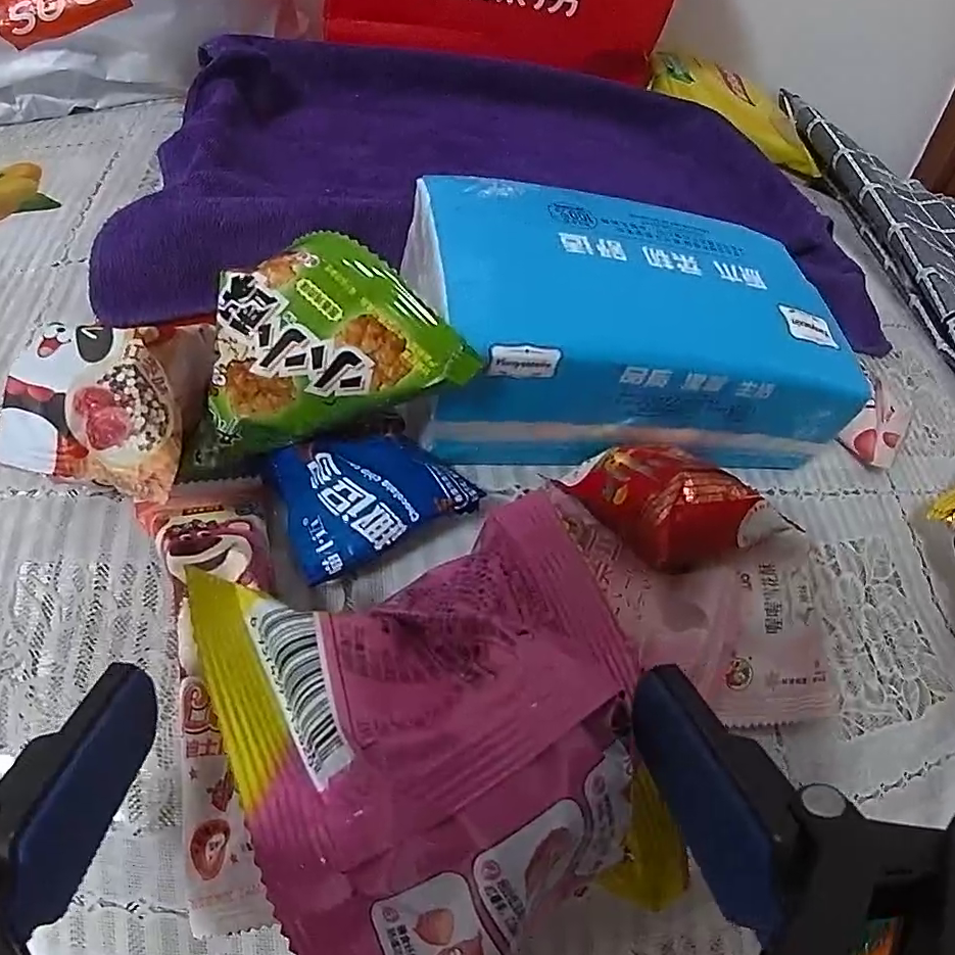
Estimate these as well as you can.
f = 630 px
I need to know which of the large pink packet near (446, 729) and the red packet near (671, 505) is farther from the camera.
The red packet is deeper.
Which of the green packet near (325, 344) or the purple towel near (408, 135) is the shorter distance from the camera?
The green packet is nearer the lens.
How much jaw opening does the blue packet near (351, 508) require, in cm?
Looks like 4.4 centimeters.
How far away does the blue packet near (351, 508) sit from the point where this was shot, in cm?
16.2 centimeters, roughly.
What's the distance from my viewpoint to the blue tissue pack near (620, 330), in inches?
It's about 6.2 inches away.
